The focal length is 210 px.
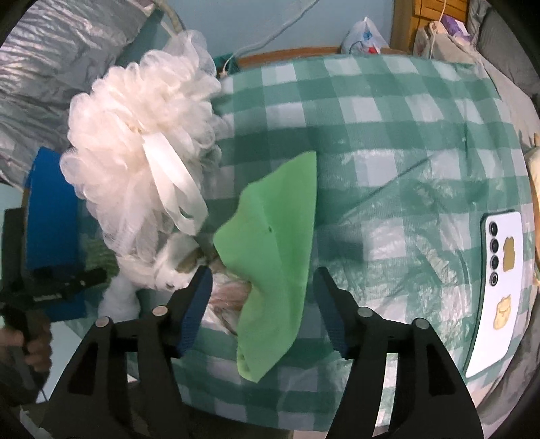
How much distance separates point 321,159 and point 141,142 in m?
0.15

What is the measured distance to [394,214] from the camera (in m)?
0.14

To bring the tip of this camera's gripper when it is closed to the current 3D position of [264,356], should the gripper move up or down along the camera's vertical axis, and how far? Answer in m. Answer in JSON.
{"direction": "down", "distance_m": 0.073}

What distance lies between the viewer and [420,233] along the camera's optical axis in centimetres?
13.2

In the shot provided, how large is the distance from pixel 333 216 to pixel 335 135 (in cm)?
7.3

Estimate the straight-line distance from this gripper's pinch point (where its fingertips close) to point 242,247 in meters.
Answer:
0.03

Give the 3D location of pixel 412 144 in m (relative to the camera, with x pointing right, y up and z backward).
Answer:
(0.136, 0.067, -0.141)

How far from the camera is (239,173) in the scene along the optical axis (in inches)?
7.60

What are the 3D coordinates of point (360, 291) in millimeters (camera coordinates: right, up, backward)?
(79, -58, -145)

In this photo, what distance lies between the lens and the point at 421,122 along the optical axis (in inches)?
5.41

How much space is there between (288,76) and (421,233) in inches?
8.08

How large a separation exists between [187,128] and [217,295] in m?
0.15

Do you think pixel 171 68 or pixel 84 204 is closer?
pixel 171 68

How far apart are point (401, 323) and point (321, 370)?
0.12 metres

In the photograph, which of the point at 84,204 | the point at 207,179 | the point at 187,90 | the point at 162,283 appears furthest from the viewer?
the point at 84,204

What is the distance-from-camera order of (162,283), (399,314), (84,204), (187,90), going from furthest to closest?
(84,204)
(162,283)
(187,90)
(399,314)

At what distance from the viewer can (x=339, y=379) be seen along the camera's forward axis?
136 mm

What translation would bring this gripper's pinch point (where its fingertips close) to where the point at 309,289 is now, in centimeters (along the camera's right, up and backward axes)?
(3.8, -2.1, -3.0)

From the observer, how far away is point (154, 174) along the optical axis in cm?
13.5

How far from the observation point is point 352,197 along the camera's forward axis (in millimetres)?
157

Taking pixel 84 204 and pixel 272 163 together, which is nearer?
pixel 272 163

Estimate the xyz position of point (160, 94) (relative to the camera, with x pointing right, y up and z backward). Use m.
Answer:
(-0.083, 0.104, -0.136)

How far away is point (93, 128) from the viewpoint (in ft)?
0.38

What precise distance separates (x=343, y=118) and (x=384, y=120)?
0.04 meters

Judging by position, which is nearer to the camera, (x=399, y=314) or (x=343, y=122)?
(x=399, y=314)

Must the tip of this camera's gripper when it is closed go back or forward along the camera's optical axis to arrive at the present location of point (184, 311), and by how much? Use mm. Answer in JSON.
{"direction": "back", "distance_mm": 55}

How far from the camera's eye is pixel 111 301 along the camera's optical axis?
18.8cm
